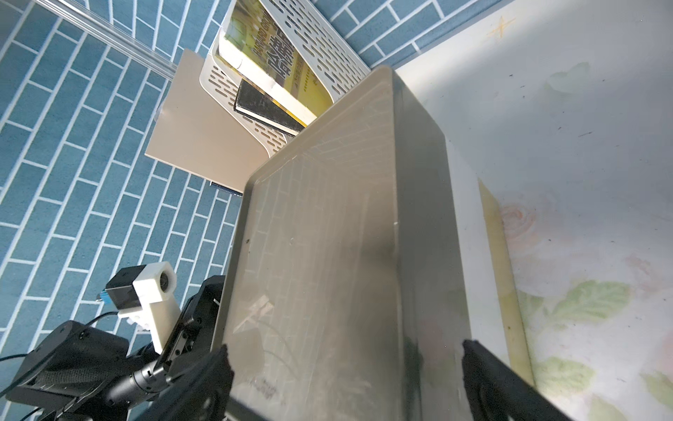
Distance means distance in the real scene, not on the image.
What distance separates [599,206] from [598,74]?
0.452 feet

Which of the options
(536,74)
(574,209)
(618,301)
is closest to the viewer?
(618,301)

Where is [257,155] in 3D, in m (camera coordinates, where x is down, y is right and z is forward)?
(-0.142, -0.200, 0.574)

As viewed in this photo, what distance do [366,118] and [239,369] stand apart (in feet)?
0.650

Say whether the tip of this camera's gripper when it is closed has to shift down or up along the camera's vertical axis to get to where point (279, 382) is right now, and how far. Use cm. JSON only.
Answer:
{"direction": "down", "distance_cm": 4.5}

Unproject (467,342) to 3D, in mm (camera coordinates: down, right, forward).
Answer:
(45, 50, 92)

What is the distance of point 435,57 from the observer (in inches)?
16.63

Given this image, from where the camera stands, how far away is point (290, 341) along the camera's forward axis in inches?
5.94

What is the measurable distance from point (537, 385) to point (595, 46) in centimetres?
33.6

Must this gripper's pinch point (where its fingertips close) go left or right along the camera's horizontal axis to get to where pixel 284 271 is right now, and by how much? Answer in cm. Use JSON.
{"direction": "left", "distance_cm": 4.1}

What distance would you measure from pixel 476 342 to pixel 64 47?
925 mm

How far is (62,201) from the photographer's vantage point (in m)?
0.535

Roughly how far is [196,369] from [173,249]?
2.412 ft

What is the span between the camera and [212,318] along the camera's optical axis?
28.9 cm

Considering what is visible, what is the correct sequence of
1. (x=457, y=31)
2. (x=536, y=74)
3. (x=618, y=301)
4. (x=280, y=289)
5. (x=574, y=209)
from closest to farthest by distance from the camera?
(x=280, y=289), (x=618, y=301), (x=574, y=209), (x=536, y=74), (x=457, y=31)

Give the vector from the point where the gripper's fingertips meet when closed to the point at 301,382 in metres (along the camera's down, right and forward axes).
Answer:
(0.037, -0.023, 0.039)

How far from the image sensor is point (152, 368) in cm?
25.1

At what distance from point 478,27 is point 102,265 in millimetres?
911

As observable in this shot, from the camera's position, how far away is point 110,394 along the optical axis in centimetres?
25.4

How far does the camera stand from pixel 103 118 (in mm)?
582

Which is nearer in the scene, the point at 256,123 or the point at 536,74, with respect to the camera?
the point at 536,74

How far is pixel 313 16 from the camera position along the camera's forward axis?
422 mm

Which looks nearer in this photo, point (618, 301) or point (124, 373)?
point (618, 301)

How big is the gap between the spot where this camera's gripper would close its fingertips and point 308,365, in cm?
5.1

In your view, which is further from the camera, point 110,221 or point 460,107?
point 110,221

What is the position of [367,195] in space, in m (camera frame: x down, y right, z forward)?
(-0.012, 0.015, 0.133)

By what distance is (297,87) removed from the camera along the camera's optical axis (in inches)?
14.95
